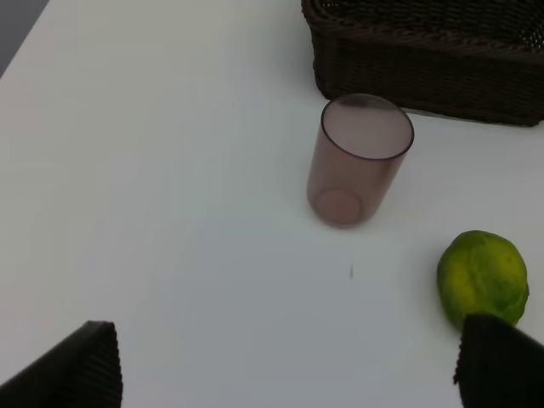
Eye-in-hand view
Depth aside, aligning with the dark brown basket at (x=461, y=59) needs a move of 162 millimeters right and 17 millimeters up.
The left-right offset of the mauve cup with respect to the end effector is 68 millimeters right.
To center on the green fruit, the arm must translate right.
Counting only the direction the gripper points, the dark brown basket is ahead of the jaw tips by 370 millimeters.
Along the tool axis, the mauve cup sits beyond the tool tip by 292 millimeters.
